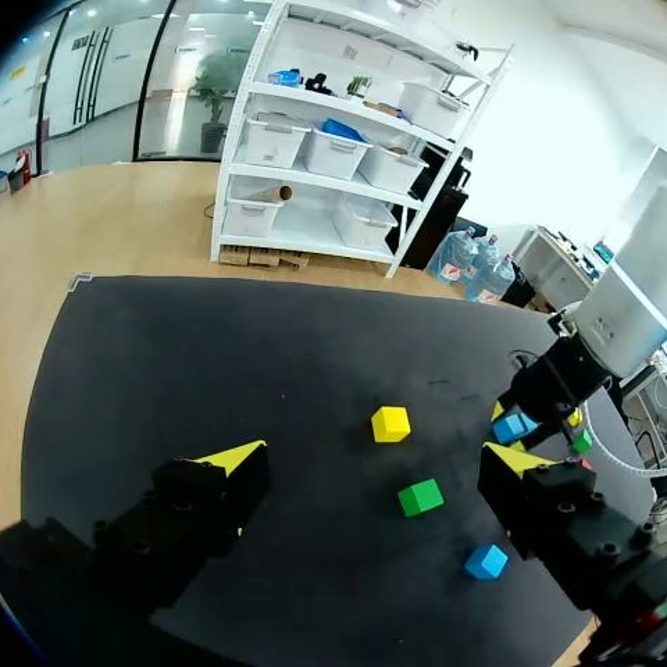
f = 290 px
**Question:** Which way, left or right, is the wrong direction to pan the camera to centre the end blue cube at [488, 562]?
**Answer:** left

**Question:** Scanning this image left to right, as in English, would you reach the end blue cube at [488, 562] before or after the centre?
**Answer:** after

